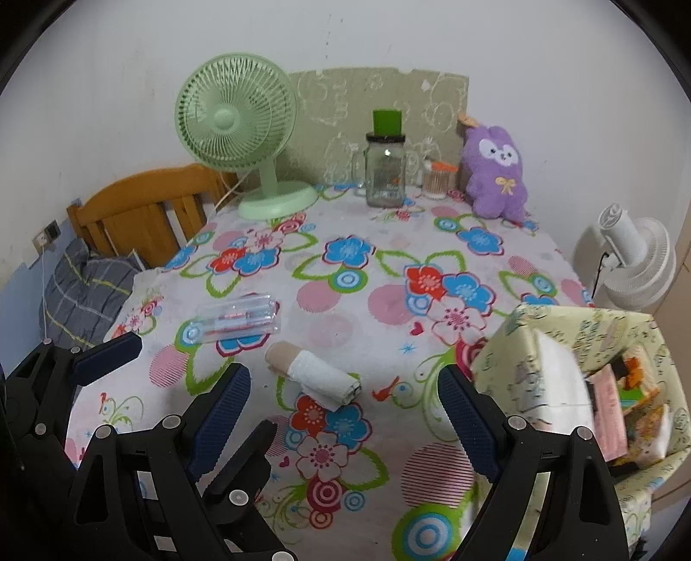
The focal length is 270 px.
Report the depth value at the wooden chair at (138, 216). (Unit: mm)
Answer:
674
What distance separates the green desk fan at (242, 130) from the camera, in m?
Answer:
0.327
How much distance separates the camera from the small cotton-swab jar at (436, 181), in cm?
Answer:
48.5
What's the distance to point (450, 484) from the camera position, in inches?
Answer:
6.0
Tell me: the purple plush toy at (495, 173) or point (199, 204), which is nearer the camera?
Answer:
purple plush toy at (495, 173)
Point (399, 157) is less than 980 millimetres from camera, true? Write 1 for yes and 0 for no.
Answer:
1
